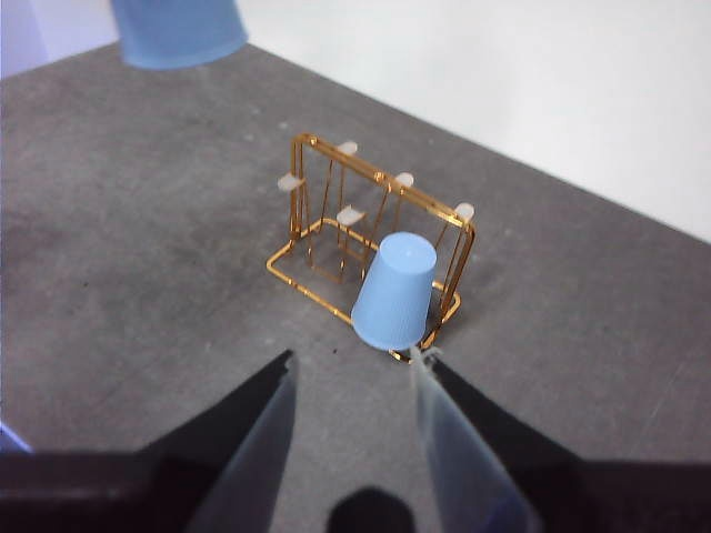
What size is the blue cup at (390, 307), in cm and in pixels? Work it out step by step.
Physical size ≈ 12.5 cm
Edges: (383, 349), (403, 232)
Apparent size = sqrt((403 - 383)^2 + (349 - 232)^2) = 119 px
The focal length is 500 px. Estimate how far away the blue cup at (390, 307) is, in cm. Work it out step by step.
Distance = focal length * physical size / apparent size = 500 * 12.5 / 119 = 52.5 cm
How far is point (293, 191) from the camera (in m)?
0.559
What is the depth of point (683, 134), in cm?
70.9
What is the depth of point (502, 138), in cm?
86.6
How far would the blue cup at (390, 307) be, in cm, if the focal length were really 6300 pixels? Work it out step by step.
Distance = focal length * physical size / apparent size = 6300 * 12.5 / 119 = 661.8 cm
